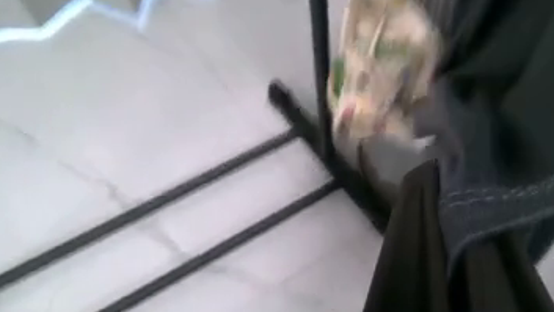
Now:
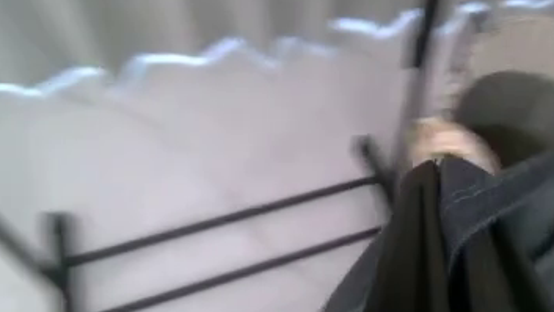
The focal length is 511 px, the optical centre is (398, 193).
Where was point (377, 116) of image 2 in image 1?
[289, 54]
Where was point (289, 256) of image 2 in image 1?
[209, 253]
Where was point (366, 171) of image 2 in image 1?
[287, 123]
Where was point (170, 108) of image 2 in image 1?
[11, 98]
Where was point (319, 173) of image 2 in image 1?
[229, 139]
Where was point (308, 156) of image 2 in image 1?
[210, 120]
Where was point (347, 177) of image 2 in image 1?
[266, 135]
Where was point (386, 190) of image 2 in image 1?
[313, 144]
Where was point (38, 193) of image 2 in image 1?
out of view
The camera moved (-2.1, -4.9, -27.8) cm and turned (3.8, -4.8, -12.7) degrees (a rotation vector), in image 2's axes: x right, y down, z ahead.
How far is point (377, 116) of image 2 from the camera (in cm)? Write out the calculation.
Same point in image 1: (289, 54)
Lens distortion: small
With the camera's turn undone = (289, 54) rotated by (-3.8, 4.8, 12.7) degrees = (363, 76)
Shift in y = 76 - 116 = -40 px
Pixels from centre = 76 - 193 = -117 px
Depth = (focal length × move down - pixels from centre × move ahead) / shift = (511 × (-4.9) - (-117) × (-27.8)) / (-40) = (-2503.9 - 3252.6) / (-40) = -5756.5 / (-40) = 143.9 cm
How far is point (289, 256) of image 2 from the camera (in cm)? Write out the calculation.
Same point in image 1: (209, 253)
Lens distortion: small
With the camera's turn undone = (209, 253) rotated by (-3.8, 4.8, 12.7) degrees = (243, 248)
Shift in x = 243 - 289 = -46 px
Pixels from centre = 243 - 398 = -155 px
Depth = (focal length × move right - pixels from centre × move ahead) / shift = (511 × (-2.1) - (-155) × (-27.8)) / (-46) = (-1073.1 - 4309) / (-46) = -5382.1 / (-46) = 117.0 cm
